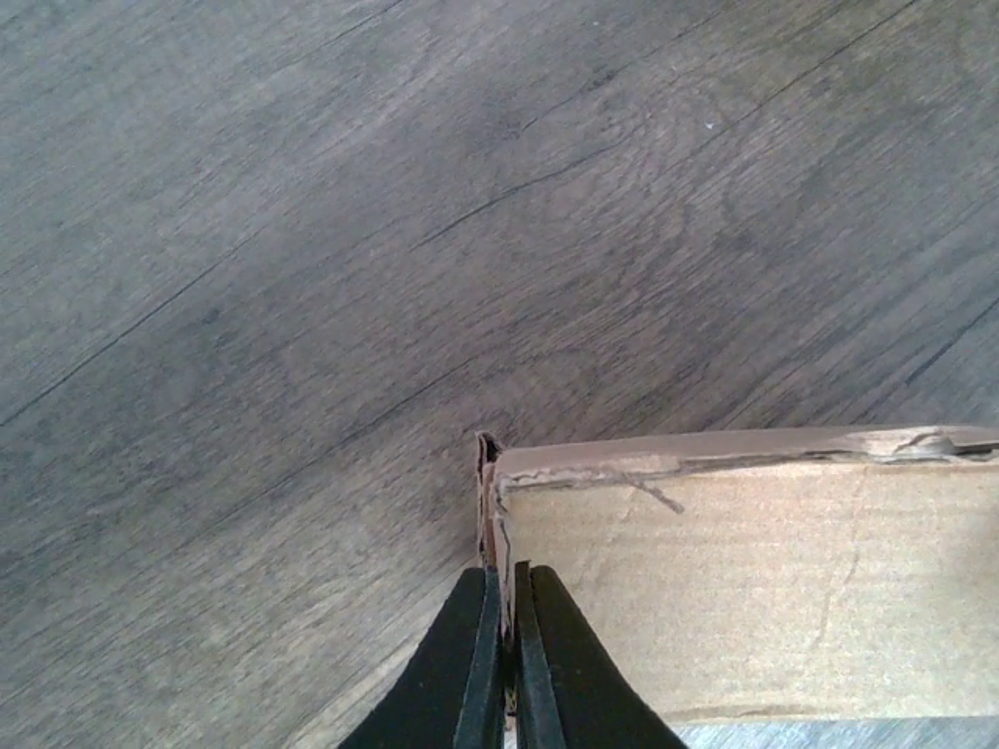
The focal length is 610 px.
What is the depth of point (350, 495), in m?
0.20
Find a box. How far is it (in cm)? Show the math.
Location: (775, 573)
Opposite edges: (737, 433), (744, 720)
Size in pixels = sqrt((744 - 737)^2 + (720 - 433)^2) = 287 px
Real size ≈ 9.1 cm
Depth = focal length * real size / size in pixels = 610 * 9.1 / 287 = 19.3 cm
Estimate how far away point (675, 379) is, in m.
0.21
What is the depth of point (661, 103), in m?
0.23
